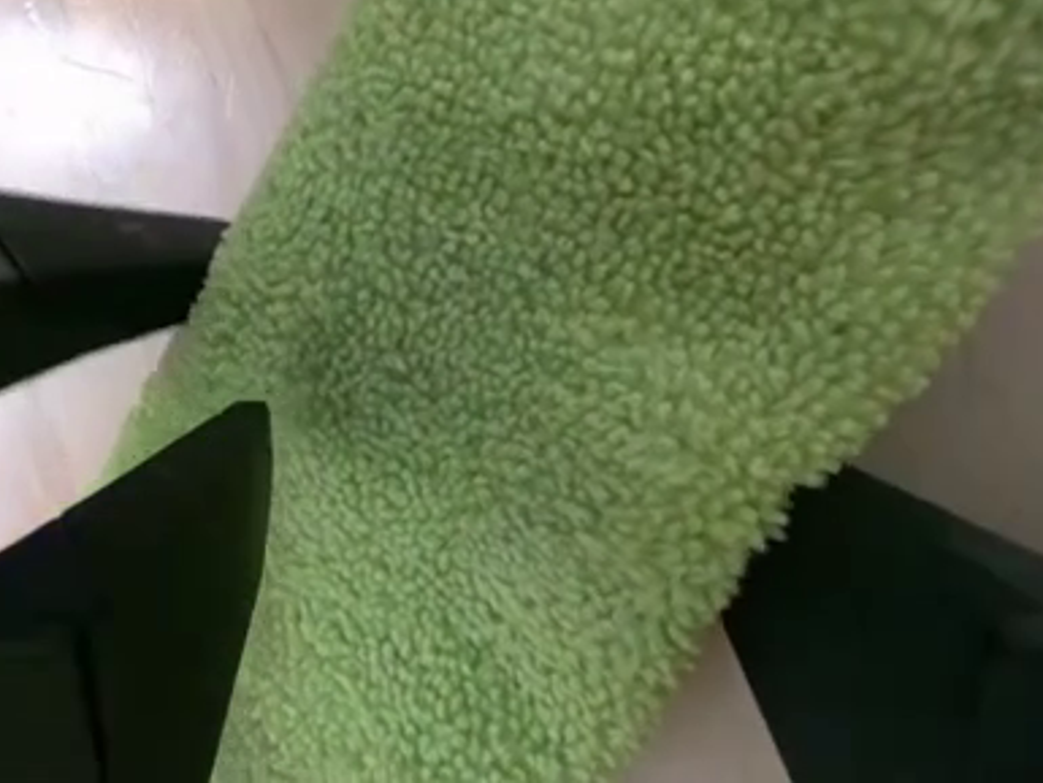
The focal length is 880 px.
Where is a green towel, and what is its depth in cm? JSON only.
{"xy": [746, 47], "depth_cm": 7.9}
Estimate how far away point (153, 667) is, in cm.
6.7
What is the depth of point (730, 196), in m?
0.08
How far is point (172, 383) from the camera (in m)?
0.12
